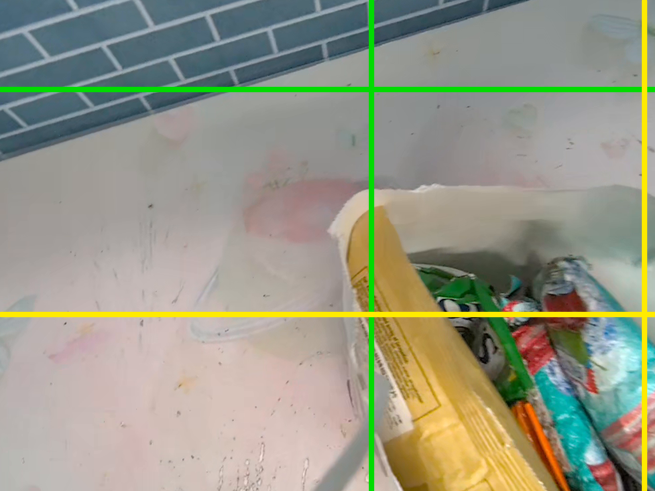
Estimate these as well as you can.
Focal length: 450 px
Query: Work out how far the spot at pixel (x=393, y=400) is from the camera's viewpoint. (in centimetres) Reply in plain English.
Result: Measured from the camera, the spot at pixel (x=393, y=400) is 19.7 cm away.
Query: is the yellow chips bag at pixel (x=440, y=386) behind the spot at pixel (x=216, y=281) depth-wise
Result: no
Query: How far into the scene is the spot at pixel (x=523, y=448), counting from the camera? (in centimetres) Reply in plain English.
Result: From the viewpoint of this photo, the spot at pixel (x=523, y=448) is 18.8 cm away.
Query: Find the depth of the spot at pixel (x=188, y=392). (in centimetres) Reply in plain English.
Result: In this image, the depth of the spot at pixel (x=188, y=392) is roughly 46.9 cm.
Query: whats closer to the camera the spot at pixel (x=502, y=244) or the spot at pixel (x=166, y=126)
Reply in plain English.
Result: Looking at the spot at pixel (x=502, y=244) and the spot at pixel (x=166, y=126), what sits nearer the lens is the spot at pixel (x=502, y=244).
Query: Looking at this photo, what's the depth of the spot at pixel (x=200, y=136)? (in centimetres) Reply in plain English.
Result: The camera's distance to the spot at pixel (x=200, y=136) comes out to 58.3 cm.
